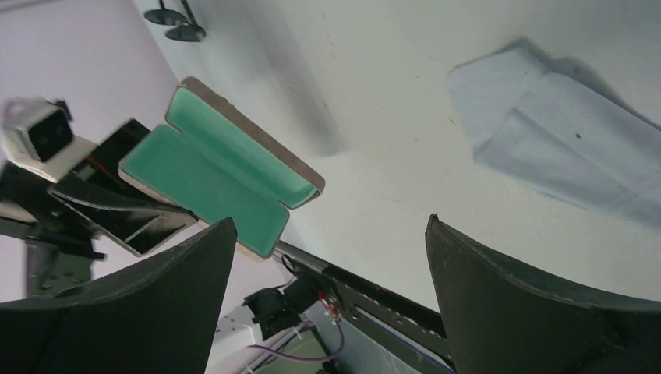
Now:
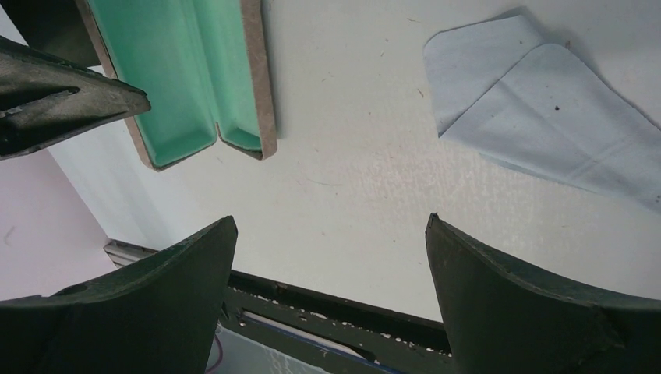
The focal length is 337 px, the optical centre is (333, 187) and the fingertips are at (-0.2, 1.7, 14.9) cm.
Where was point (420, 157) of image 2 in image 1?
[465, 181]
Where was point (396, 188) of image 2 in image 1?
[451, 208]
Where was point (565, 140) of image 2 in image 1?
[596, 170]
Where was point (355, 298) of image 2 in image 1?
[435, 310]
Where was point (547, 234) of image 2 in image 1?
[606, 270]
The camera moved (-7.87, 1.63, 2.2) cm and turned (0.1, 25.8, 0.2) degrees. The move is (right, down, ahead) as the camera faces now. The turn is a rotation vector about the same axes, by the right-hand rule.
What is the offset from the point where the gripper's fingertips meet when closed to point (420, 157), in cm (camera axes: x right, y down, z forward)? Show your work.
Match in image 1: (465, 181)
Lens distortion: small
With the camera's turn undone = (465, 181) rotated by (-0.1, -25.8, -0.2) degrees = (307, 182)
Shift in x = 307 − 420 = -113 px
Pixels from centre = 307 − 333 = -26 px
Depth = (focal length × move right − pixels from centre × move ahead) / shift = (337 × (-7.87) − (-26) × 2.2) / (-113) = (-2652.19 − (-57.2)) / (-113) = -2594.99 / (-113) = 23.0 cm
Right of the camera = (x − centre x) × depth / focal length = (420 − 333) × 23.0 / 337 = 5.9 cm
Down from the camera = (y − centre y) × depth / focal length = (157 − 187) × 23.0 / 337 = -2.0 cm
From the fingertips = (right, down, depth) − fingertips = (5.9, -2.0, 23.0) − (-0.2, 1.7, 14.9) = (6.1, -3.7, 8.1) cm
Would the fingertips close on that exact spot? no
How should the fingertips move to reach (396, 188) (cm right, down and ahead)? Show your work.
Match in image 1: (451, 208)
Lens distortion: small
With the camera's turn undone = (451, 208) rotated by (-0.1, -25.8, -0.2) degrees = (295, 207)
Shift in x = 295 − 396 = -101 px
Pixels from centre = 295 − 333 = -38 px
Depth = (focal length × move right − pixels from centre × move ahead) / shift = (337 × (-7.87) − (-38) × 2.2) / (-101) = (-2652.19 − (-83.6)) / (-101) = -2568.59 / (-101) = 25.4 cm
Right of the camera = (x − centre x) × depth / focal length = (396 − 333) × 25.4 / 337 = 4.7 cm
Down from the camera = (y − centre y) × depth / focal length = (188 − 187) × 25.4 / 337 = 0.1 cm
From the fingertips = (right, down, depth) − fingertips = (4.7, 0.1, 25.4) − (-0.2, 1.7, 14.9) = (4.9, -1.6, 10.5) cm
Would the fingertips close on that exact spot? no
